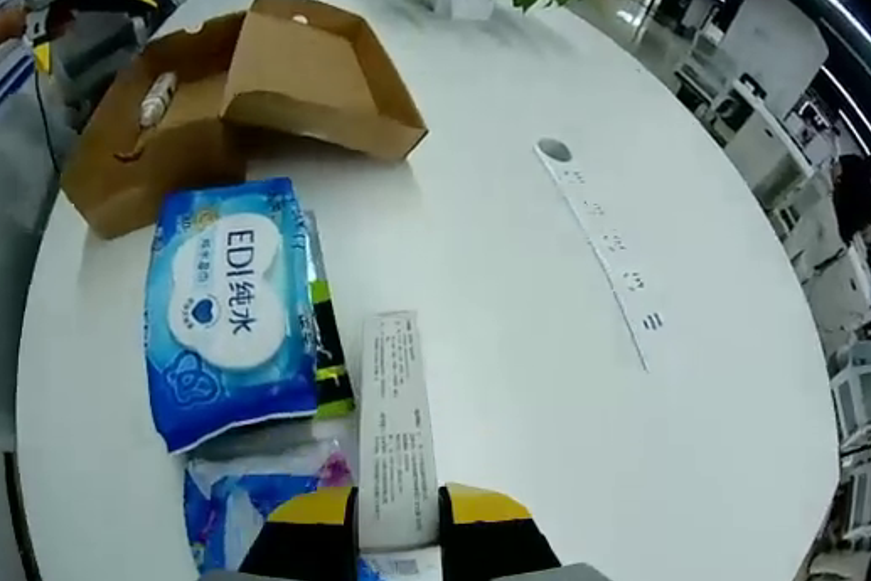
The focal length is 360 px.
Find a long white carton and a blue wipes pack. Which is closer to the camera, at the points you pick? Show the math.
Long white carton: at (396, 423), depth: about 13.4 cm
Blue wipes pack: at (233, 329), depth: about 18.3 cm
Comparison: 13.4 < 18.3
Closer: long white carton
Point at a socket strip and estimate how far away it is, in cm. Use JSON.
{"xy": [600, 246], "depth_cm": 28.3}
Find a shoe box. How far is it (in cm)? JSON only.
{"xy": [253, 95], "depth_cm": 17.2}
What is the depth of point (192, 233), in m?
0.204
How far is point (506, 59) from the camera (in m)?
0.412
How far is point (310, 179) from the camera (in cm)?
28.0
